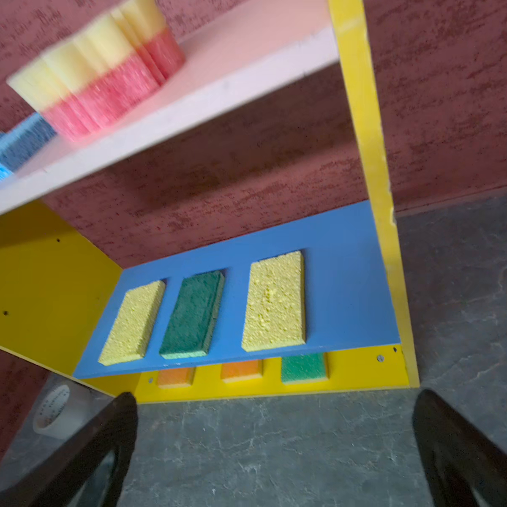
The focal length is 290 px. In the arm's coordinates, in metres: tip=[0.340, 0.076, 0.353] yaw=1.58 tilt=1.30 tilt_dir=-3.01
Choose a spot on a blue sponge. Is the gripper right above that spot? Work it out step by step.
Blue sponge: pixel (4, 157)
Where the gripper would land: below the image
Gap right in the image ≈ -0.165 m
Gap up in the image ≈ 0.153 m
Image right, in the arm's axes = (cos(yaw), sin(yaw)) = (cos(1.58), sin(1.58)) = (-0.009, 1.000)
Image up, in the arm's axes = (-sin(yaw), cos(yaw)) = (-1.000, -0.009)
Move = gap right * image right + gap up * image up = -0.165 * (-0.009, 1.000) + 0.153 * (-1.000, -0.009) = (-0.152, -0.166) m
Goal = tip + move = (0.340, 0.076) + (-0.152, -0.166) = (0.188, -0.090) m
Length of the move = sqrt((-0.152)^2 + (-0.166)^2) = 0.225 m
Lined up (within 0.02 m)? 0.225 >= 0.02, so no
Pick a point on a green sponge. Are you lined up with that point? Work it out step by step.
Green sponge: pixel (187, 339)
Where the gripper would land: below the image
Gap right in the image ≈ -0.193 m
Gap up in the image ≈ 0.159 m
Image right, in the arm's axes = (cos(yaw), sin(yaw)) = (cos(1.58), sin(1.58)) = (-0.009, 1.000)
Image up, in the arm's axes = (-sin(yaw), cos(yaw)) = (-1.000, -0.009)
Move = gap right * image right + gap up * image up = -0.193 * (-0.009, 1.000) + 0.159 * (-1.000, -0.009) = (-0.157, -0.194) m
Goal = tip + move = (0.340, 0.076) + (-0.157, -0.194) = (0.183, -0.118) m
Length of the move = sqrt((-0.157)^2 + (-0.194)^2) = 0.250 m
Lined up (within 0.02 m)? 0.250 >= 0.02, so no
